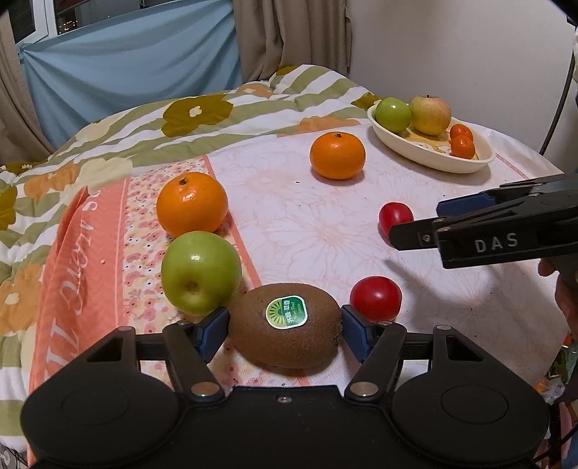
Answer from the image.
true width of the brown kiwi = 5.9 centimetres
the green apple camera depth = 14.9 centimetres
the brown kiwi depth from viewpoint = 12.8 centimetres
